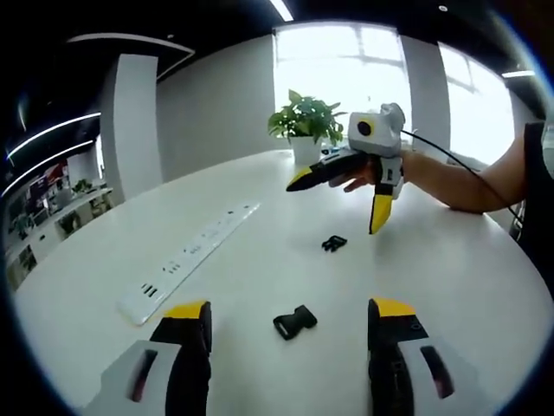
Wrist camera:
Q1. Depth ordering question: the surface at (350,260) in front of the surface at (422,300) relative to the camera?
A1. No.

Q2. Figure out whether the surface at (436,211) or the surface at (378,197) is nearer the camera.
A2. The surface at (378,197).

Q3. How far is the surface at (199,177) from where the picture was taken (m)?
A3. Approx. 0.710 m.

Q4. I want to know how far the surface at (350,260) is from the surface at (393,142). Report lengths in m.
A4. Approx. 0.157 m.

Q5. In this picture, how far from the camera is the surface at (203,273) (m)?
A5. Approx. 0.179 m.

Q6. distance camera the surface at (393,142)
Report lengths in m.
A6. Approx. 0.190 m.

Q7. How far is the surface at (199,177) to the surface at (203,273) (m)?
A7. Approx. 0.642 m.

